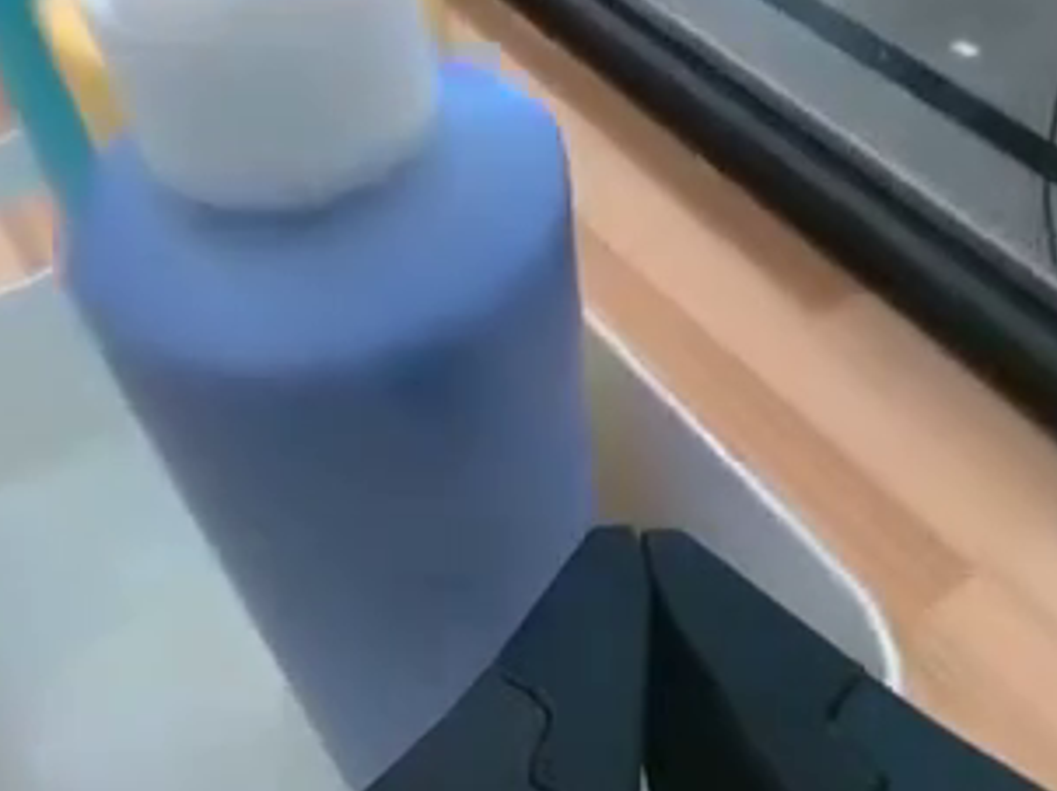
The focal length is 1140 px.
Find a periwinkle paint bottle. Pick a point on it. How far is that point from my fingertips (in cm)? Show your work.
Where the fingertips would meet: at (656, 619), depth ≈ 10.9 cm
Periwinkle paint bottle: at (320, 232), depth ≈ 9.4 cm
Forward = object depth - fingertip depth = 9.4 - 10.9 = -1.5 cm
Right of the fingertips ≈ -2.9 cm
Down from the fingertips ≈ -3.5 cm
Straight-line distance = sqrt(forward^2 + right^2 + down^2) = sqrt((-1.5)^2 + (-2.9)^2 + (-3.5)^2) = 4.8 cm
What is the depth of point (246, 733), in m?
0.22
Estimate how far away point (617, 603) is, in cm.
8.6
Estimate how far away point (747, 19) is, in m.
1.92
